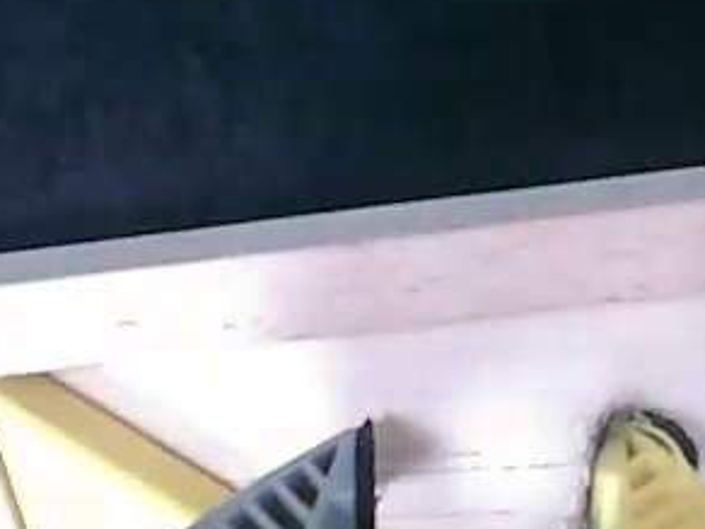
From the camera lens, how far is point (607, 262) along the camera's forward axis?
0.099 meters

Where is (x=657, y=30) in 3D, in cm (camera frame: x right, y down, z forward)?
(2.6, -2.0, 9.2)

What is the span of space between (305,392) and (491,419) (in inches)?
0.73

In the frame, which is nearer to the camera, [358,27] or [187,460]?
[358,27]

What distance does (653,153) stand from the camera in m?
0.096

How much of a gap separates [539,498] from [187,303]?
0.041 metres

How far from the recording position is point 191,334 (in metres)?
0.104

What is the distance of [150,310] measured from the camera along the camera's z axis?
10.3cm

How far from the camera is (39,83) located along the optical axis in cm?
9.8

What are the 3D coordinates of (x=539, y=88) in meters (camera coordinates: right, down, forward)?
(0.016, -0.015, 0.095)

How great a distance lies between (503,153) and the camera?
0.098 metres

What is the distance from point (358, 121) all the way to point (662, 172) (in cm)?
2.8

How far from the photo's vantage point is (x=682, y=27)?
0.092 metres

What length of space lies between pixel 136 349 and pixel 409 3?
1.60 inches

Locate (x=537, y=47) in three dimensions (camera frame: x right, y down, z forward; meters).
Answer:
(0.016, -0.019, 0.094)

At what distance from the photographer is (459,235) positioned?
3.88 inches

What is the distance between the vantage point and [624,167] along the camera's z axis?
9.7 cm

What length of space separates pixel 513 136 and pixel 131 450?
0.050m
